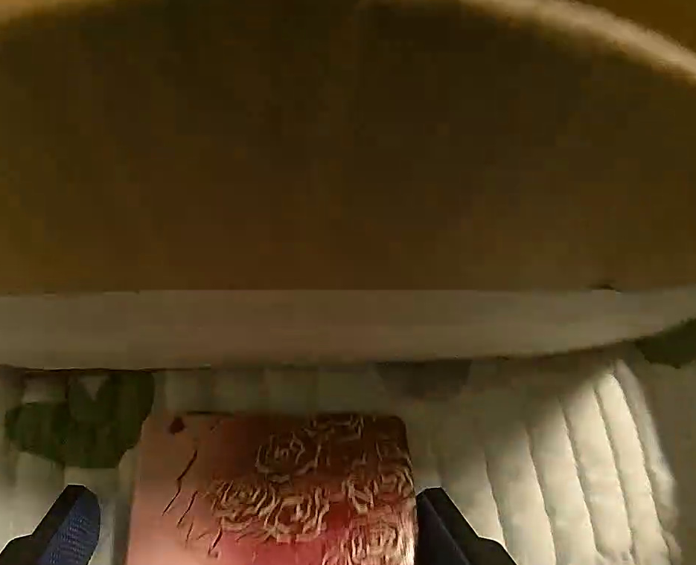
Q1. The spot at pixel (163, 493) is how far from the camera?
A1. 4 inches.

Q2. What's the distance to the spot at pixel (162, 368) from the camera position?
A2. 4 inches.

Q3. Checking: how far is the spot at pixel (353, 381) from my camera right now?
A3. 5 inches.

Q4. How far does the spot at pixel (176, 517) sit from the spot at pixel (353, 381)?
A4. 2 inches.

